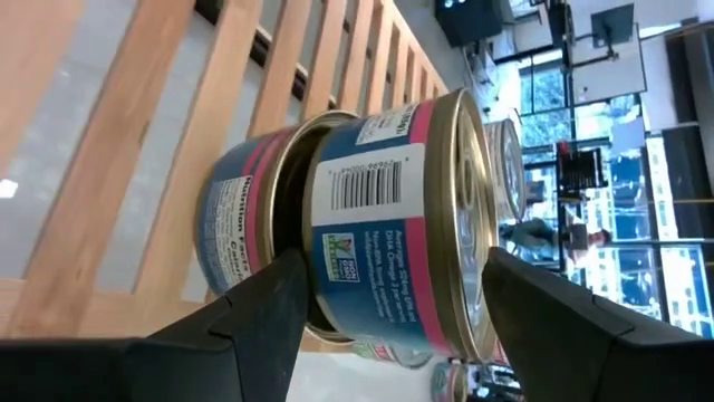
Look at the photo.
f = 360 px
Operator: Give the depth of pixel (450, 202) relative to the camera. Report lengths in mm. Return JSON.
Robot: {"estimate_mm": 87}
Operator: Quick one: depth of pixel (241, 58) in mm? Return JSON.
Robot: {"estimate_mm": 152}
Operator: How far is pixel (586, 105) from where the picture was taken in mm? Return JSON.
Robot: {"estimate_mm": 3813}
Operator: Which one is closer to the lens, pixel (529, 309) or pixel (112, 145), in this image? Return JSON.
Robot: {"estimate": "pixel (529, 309)"}
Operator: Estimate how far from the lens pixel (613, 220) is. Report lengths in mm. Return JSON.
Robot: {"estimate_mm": 3598}
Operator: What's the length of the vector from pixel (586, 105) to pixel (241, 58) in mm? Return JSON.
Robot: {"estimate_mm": 4519}
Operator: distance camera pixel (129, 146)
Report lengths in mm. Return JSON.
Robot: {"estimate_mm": 113}
